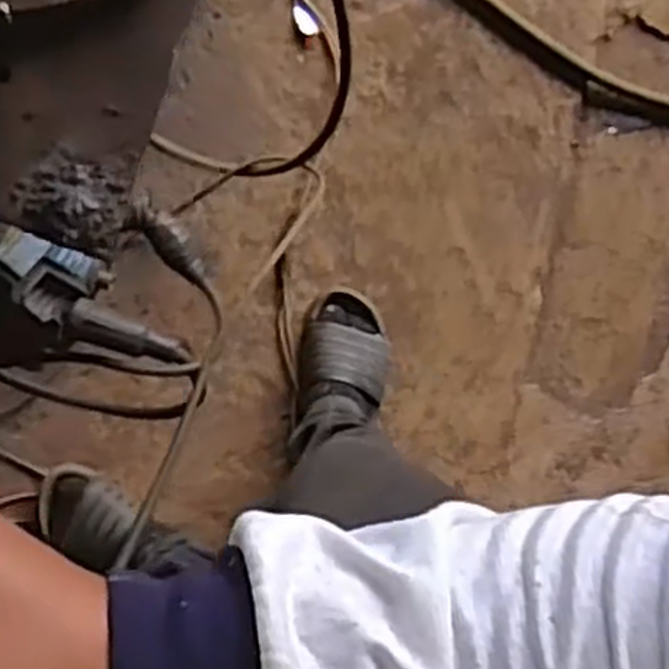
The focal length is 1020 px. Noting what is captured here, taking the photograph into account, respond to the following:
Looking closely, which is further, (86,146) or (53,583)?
(86,146)

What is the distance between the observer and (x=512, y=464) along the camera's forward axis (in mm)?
1242

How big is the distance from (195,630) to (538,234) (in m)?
1.023

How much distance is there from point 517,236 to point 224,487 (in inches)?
18.13

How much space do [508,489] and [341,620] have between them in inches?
38.74

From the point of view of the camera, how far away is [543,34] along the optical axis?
123.3 centimetres

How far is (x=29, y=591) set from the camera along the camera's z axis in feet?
0.890

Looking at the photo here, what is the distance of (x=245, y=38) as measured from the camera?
1.186m

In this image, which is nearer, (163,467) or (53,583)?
(53,583)

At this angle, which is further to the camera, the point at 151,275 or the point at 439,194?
the point at 439,194

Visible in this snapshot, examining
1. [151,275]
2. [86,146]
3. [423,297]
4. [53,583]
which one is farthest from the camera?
[423,297]

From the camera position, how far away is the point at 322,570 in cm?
29.9

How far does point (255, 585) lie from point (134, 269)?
85.5cm

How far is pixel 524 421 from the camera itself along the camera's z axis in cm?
124.2

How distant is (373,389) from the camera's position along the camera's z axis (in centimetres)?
115.7

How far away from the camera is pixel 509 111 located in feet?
4.028

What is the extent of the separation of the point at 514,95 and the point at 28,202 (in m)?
0.916

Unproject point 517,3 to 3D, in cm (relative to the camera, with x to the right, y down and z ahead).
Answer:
(21.9, -39.9, 122.8)

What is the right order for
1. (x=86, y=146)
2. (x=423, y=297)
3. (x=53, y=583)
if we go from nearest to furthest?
(x=53, y=583)
(x=86, y=146)
(x=423, y=297)

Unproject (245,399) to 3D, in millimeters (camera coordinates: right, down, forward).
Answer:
(-103, 73, 1154)

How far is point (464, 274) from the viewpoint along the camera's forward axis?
123.2 cm

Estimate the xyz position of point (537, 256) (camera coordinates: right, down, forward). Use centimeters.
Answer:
(24.5, -9.5, 124.4)

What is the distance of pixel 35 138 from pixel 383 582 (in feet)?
0.778
